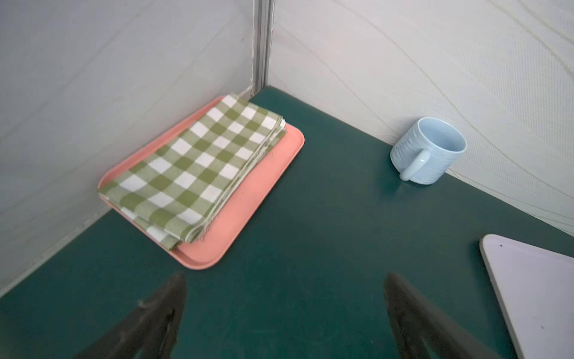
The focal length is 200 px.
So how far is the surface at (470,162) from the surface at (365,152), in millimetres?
210
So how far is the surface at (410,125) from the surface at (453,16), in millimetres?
180
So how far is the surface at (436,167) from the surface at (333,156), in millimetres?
182
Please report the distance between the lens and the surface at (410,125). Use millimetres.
428
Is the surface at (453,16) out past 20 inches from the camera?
no
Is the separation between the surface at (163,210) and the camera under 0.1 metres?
no
